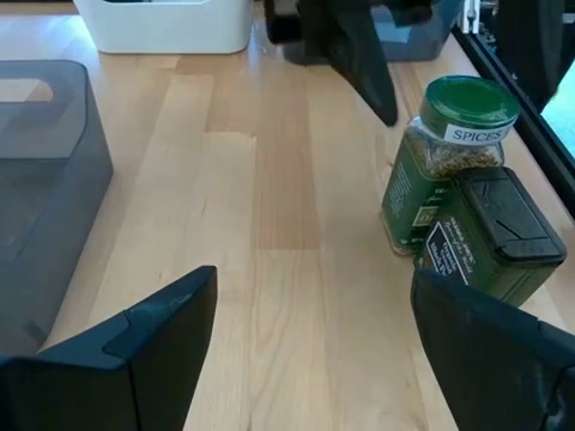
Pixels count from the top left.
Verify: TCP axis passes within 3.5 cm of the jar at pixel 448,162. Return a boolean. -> false
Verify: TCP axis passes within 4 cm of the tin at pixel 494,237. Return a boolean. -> false
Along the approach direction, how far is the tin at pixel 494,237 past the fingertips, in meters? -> 0.062 m
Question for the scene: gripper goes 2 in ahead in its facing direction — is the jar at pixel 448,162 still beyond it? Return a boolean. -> true
